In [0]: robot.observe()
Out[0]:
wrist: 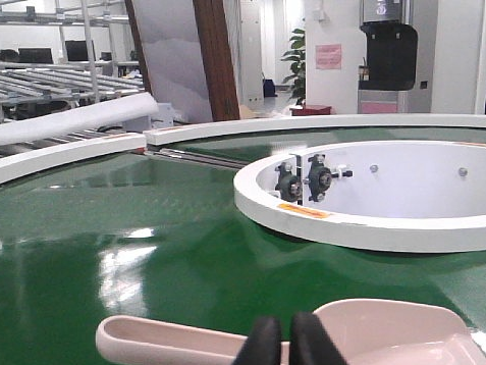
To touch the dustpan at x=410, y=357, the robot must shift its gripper 11.0 centimeters to the right, 18.6 centimeters down and 24.4 centimeters forward.
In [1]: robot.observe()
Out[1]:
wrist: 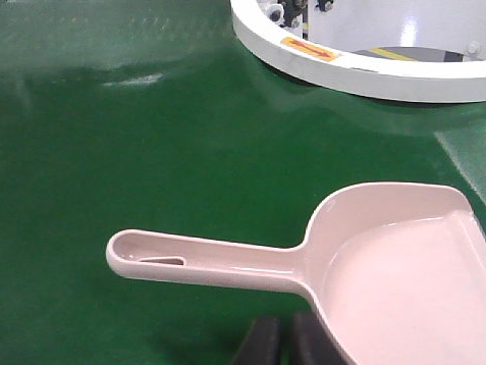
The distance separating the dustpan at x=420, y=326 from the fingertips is 26.6 centimeters.
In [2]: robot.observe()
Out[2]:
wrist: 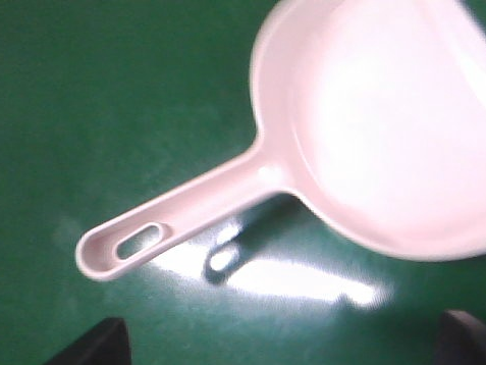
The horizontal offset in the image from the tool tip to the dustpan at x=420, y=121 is 9.9 centimeters to the right.
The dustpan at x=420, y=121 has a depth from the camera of 34.5 centimeters.
